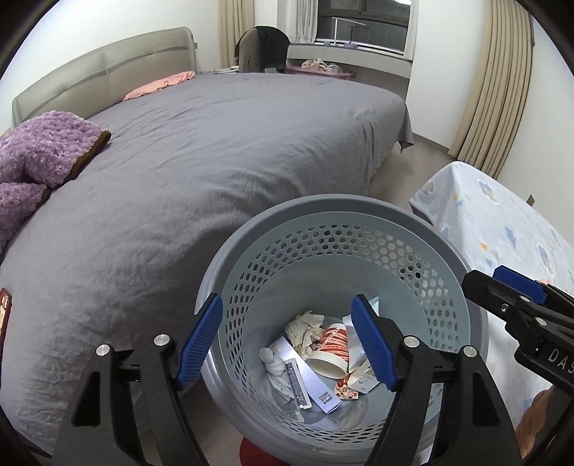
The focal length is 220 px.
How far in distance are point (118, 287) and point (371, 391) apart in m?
0.383

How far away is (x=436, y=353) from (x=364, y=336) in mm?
38

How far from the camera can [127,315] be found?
0.174 metres

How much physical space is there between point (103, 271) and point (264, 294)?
196 millimetres

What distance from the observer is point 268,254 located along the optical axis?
246 mm

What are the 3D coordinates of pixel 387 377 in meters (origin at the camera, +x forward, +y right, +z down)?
(0.062, 0.036, 0.050)

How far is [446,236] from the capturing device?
303mm

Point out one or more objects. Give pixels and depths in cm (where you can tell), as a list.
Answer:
- grey cover (215, 151): 29.9 cm
- paper cup (330, 355): 29.8 cm
- pink pillow (161, 82): 126.4 cm
- grey-blue perforated basket (323, 204): 24.3 cm
- purple fleece blanket (40, 151)
- patterned card box (296, 378): 28.5 cm

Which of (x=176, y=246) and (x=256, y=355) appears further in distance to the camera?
(x=256, y=355)

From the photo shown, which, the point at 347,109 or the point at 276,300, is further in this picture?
the point at 347,109

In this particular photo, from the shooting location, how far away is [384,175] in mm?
1190

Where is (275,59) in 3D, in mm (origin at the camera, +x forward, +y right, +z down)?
(1446, -105, -1578)

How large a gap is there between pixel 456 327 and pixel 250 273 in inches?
9.06

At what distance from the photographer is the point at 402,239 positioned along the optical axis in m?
0.241

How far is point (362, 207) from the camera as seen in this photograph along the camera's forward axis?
0.244 meters

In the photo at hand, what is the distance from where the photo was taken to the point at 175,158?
282mm

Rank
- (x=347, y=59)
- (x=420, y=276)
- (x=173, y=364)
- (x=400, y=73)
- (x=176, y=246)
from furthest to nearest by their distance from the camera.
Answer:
(x=347, y=59) → (x=400, y=73) → (x=420, y=276) → (x=176, y=246) → (x=173, y=364)

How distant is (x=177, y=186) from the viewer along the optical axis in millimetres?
242
